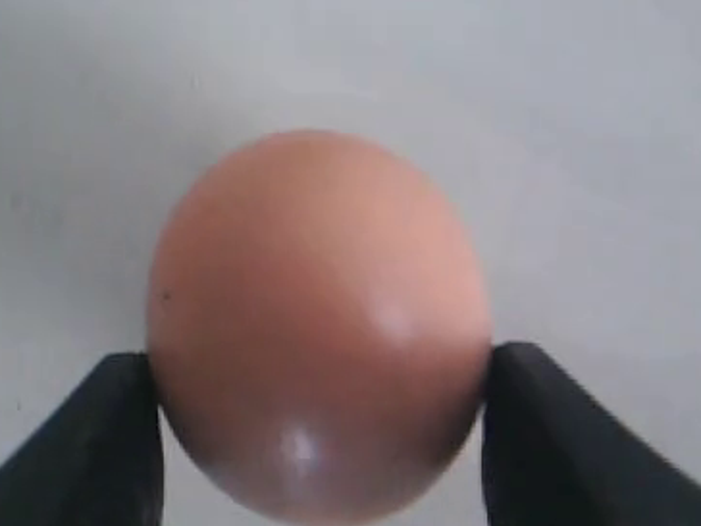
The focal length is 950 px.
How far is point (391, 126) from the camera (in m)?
0.15
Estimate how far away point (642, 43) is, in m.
0.15
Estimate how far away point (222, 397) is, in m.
0.10
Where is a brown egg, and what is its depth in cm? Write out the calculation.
Pixel: (320, 311)
Endpoints: (318, 131), (318, 525)
Size in pixels = 525 - 131 = 394 px
Actual size ~ 4.5 cm
Distance from the camera = focal length * actual size / size in pixels = 950 * 4.5 / 394 = 10.9 cm
